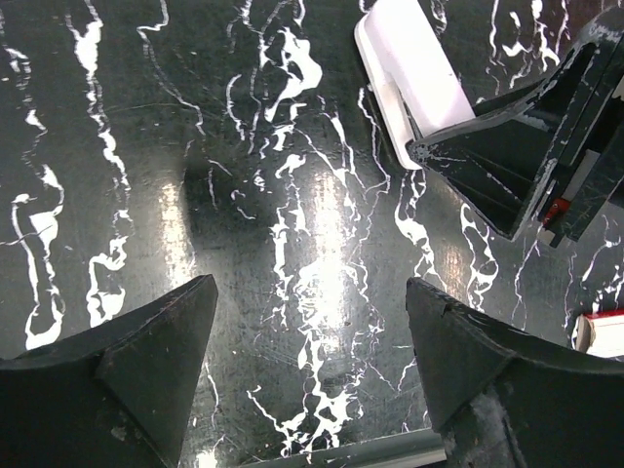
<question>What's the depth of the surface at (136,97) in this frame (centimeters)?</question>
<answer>22.9 cm</answer>
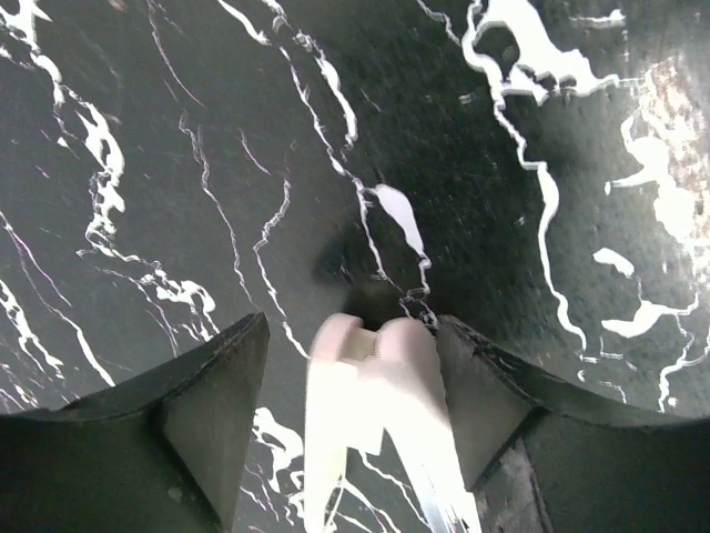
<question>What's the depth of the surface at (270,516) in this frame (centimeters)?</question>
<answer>24.0 cm</answer>
